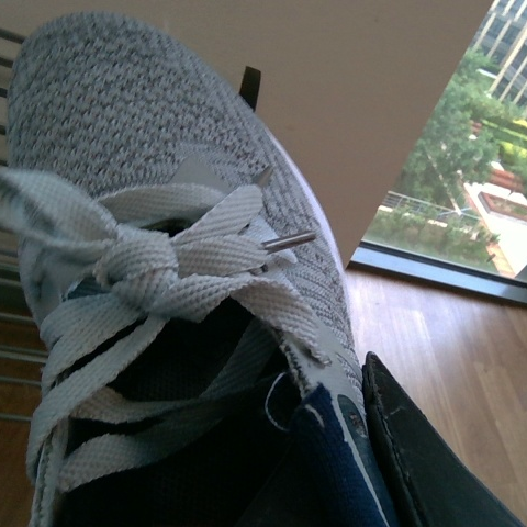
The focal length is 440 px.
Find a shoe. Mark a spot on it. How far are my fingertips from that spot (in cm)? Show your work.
Where the fingertips would meet: at (355, 367), depth ≈ 10.0 cm
Shoe: at (216, 286), depth ≈ 7.8 cm
Ahead = object depth - fingertip depth = 7.8 - 10.0 = -2.2 cm
Right of the fingertips ≈ -2.6 cm
Down from the fingertips ≈ -1.9 cm
Straight-line distance = √(ahead² + right² + down²) = √((-2.2)² + (-2.6)² + (-1.9)²) = 3.9 cm
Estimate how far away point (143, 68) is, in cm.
13.3
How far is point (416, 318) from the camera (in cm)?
105.3
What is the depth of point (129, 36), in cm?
13.7
